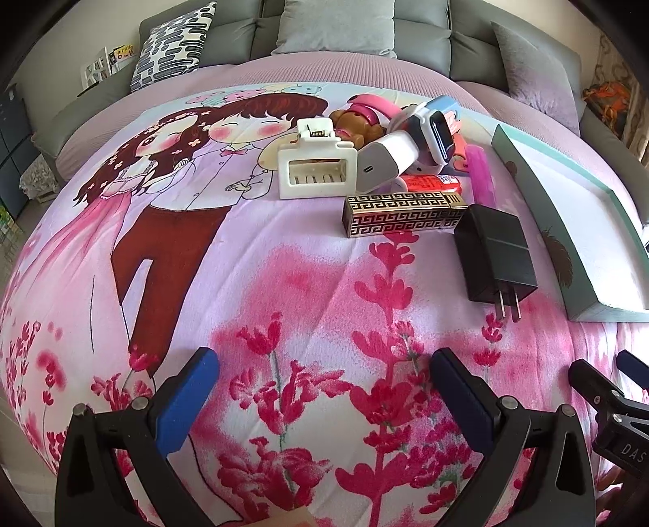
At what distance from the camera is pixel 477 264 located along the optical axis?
118 millimetres

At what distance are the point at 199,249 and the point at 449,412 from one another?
0.160 m

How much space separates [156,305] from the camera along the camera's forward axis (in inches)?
4.60

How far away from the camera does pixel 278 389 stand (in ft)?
0.323

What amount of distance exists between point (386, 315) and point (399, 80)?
524 millimetres

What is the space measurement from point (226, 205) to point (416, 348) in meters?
0.147

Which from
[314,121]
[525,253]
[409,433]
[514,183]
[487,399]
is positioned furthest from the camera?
[514,183]

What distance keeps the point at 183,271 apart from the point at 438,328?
14.2cm

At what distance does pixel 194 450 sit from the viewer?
79 millimetres

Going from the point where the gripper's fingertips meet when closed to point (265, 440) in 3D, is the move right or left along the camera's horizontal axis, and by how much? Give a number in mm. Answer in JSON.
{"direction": "left", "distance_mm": 24}

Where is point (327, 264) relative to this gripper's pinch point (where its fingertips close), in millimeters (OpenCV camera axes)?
(2, -43, 2)

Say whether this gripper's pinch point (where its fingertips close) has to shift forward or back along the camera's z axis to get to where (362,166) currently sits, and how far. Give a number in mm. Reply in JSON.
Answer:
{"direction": "forward", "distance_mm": 20}

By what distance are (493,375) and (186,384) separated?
0.458 feet

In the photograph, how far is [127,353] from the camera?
100mm

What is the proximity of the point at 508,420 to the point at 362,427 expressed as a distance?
5.8 cm

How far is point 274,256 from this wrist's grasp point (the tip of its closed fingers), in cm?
5.4

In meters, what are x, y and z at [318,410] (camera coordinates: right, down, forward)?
(-0.002, 0.054, 0.093)

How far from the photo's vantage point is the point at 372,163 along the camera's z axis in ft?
0.475

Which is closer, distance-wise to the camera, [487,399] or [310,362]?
[487,399]

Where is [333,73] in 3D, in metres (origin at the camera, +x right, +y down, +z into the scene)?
(0.021, -0.426, 0.385)

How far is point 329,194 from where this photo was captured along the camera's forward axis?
6.32 inches

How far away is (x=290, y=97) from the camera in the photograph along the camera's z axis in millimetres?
262

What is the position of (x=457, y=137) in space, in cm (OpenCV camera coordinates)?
(13.3, -14.0, 19.1)

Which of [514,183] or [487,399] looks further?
[514,183]

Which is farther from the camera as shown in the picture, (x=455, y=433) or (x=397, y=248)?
(x=397, y=248)

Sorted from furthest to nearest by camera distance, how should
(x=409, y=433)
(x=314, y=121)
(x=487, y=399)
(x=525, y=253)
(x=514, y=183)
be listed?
(x=514, y=183) → (x=314, y=121) → (x=525, y=253) → (x=409, y=433) → (x=487, y=399)

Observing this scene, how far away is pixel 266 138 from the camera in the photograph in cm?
20.8
